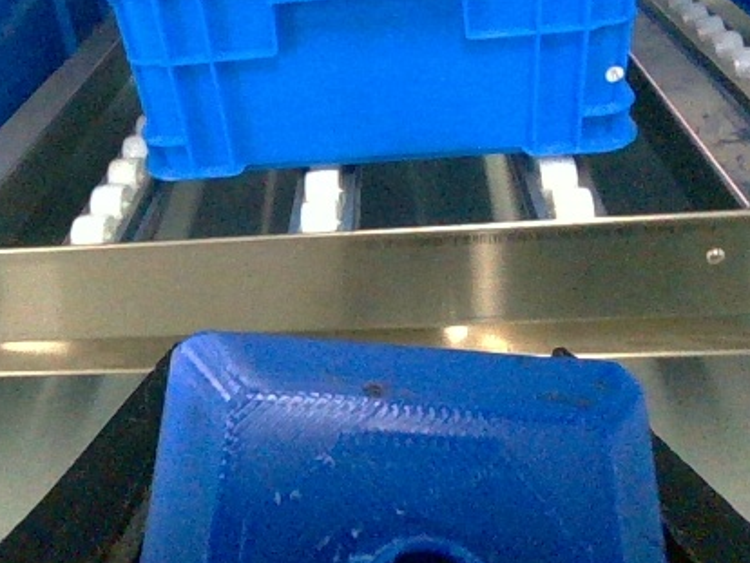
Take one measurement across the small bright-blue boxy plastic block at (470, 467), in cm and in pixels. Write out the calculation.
True span ≈ 4.5 cm
Opposite edges: (154, 467), (654, 467)
Span in the image = 654 - 154 = 500 px
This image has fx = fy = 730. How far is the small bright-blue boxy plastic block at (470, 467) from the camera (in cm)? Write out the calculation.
Depth = focal length * true span / span in the image = 730 * 4.5 / 500 = 6.6 cm
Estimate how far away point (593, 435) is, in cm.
6.4
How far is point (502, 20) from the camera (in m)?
0.40
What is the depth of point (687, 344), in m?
0.40
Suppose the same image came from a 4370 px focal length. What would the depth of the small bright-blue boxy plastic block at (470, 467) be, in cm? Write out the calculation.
Depth = focal length * true span / span in the image = 4370 * 4.5 / 500 = 39.3 cm
